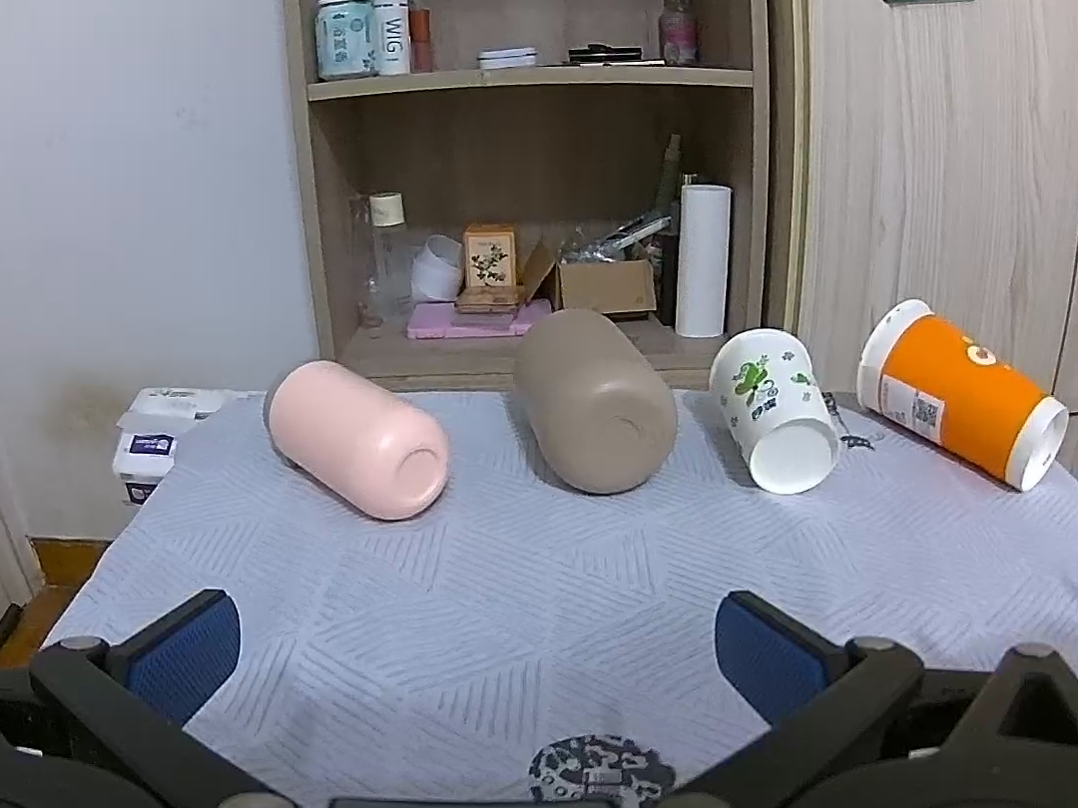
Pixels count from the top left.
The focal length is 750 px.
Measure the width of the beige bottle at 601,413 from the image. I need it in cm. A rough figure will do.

7 cm

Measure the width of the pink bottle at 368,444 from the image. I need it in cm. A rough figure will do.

6 cm

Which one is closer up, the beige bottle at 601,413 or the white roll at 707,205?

The beige bottle

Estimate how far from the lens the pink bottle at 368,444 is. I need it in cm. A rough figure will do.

36 cm

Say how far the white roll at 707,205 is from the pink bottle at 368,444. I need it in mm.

584 mm

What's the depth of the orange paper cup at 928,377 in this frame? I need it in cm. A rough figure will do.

40 cm

